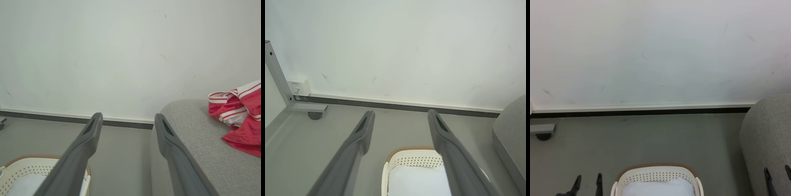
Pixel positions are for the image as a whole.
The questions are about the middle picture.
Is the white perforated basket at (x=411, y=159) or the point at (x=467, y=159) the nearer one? the point at (x=467, y=159)
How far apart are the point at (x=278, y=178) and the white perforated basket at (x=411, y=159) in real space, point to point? 50.8 cm
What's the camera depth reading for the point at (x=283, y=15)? 57.3 cm
